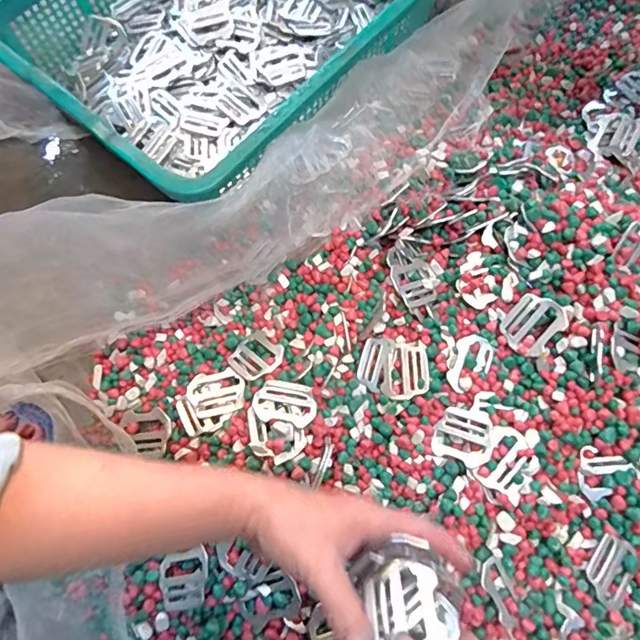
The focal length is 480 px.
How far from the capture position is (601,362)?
0.425 meters

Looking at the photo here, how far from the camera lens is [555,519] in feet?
1.418

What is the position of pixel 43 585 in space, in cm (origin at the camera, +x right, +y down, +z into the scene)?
(-24.4, 23.4, 42.7)

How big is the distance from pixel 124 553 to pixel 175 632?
0.610 ft

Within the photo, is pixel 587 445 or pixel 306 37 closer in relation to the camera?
pixel 587 445

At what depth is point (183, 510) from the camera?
0.294 meters

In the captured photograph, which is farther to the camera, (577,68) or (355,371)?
(577,68)

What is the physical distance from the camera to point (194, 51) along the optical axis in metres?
0.602

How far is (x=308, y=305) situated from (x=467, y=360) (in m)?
0.167

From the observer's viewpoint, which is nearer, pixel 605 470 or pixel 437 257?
pixel 605 470

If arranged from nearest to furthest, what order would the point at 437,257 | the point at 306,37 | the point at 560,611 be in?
the point at 560,611, the point at 437,257, the point at 306,37

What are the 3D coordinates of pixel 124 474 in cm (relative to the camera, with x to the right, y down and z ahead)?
(-11.8, 9.3, 29.2)

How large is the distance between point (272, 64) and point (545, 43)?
1.249 feet

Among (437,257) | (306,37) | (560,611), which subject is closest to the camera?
(560,611)

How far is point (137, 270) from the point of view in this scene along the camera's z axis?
47.6 centimetres

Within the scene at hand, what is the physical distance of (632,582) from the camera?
0.423 m

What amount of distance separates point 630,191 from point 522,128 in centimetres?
16.3

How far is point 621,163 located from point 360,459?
0.460 m

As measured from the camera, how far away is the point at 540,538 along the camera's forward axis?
429 millimetres

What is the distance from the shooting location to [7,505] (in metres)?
0.260

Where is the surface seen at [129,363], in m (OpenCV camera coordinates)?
(-0.202, 0.046, 0.514)

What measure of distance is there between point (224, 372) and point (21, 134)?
42.4cm

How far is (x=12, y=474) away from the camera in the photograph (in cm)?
26.3
